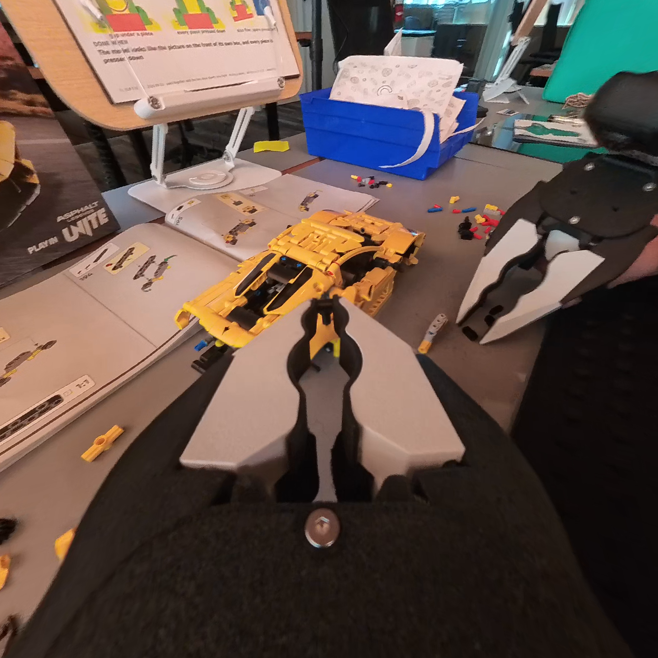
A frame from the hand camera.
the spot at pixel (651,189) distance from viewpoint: 20 cm
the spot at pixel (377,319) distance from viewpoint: 28 cm
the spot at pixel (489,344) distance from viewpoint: 26 cm
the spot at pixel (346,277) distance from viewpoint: 28 cm
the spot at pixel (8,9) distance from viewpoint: 25 cm
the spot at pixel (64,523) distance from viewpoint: 17 cm
